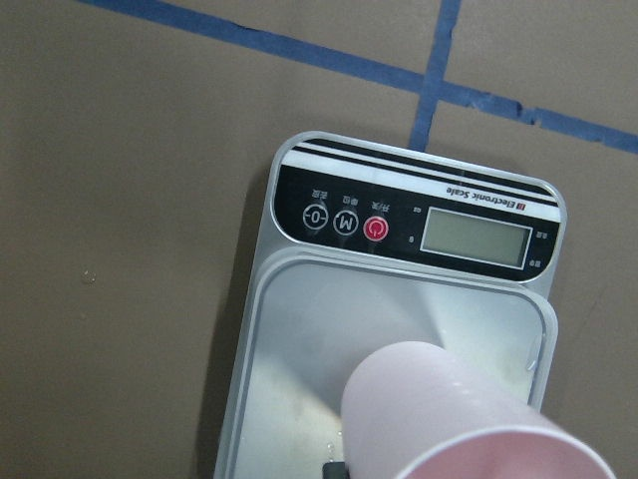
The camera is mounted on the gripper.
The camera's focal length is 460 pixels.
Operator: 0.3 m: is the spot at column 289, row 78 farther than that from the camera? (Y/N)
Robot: N.
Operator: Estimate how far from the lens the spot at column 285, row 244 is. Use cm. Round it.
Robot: Around 21 cm.
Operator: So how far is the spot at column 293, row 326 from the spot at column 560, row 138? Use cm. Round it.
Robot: Around 17 cm.
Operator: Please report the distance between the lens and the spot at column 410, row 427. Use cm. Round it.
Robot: Around 15 cm.
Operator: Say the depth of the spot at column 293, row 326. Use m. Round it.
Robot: Around 0.21 m.
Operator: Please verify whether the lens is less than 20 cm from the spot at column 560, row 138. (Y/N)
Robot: N.
